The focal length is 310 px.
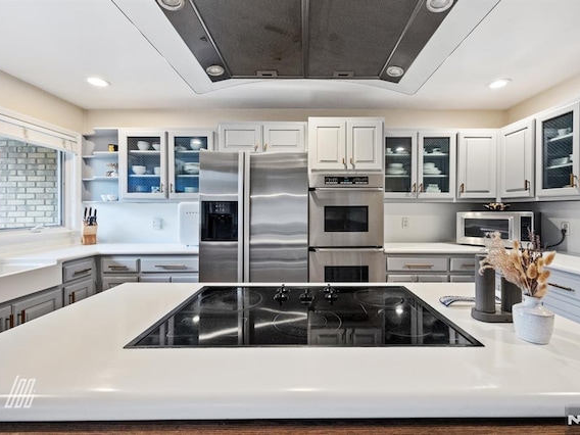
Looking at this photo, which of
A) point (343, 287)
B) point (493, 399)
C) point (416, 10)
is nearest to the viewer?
point (493, 399)

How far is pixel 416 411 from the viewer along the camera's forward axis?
1.99ft

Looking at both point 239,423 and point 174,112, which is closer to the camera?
point 239,423

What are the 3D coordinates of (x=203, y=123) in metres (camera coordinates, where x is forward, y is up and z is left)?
(3.52, 1.07, 0.97)

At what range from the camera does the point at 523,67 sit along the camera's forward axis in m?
2.35

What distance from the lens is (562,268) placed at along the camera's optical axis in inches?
76.7

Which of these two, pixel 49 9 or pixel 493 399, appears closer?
pixel 493 399

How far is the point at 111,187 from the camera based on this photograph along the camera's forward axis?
141 inches

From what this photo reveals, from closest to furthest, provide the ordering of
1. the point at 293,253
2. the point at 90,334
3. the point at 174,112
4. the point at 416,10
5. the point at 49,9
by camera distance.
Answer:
1. the point at 416,10
2. the point at 90,334
3. the point at 49,9
4. the point at 293,253
5. the point at 174,112

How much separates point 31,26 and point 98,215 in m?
2.08

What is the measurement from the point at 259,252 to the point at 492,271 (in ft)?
6.47

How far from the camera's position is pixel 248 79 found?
1.05 m

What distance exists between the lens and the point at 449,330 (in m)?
0.93

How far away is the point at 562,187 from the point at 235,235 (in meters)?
2.71

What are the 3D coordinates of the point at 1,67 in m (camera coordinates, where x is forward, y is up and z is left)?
(2.56, 1.20, 2.31)

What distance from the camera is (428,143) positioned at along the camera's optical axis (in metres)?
3.14

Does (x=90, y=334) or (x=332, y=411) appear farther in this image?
(x=90, y=334)

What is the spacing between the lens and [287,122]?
10.4 ft

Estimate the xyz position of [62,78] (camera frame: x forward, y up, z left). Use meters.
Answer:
(2.73, 1.21, 1.96)

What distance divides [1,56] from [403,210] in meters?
3.79

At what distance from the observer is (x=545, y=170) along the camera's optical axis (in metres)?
2.51

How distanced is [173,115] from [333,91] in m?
1.85

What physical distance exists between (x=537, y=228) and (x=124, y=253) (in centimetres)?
392
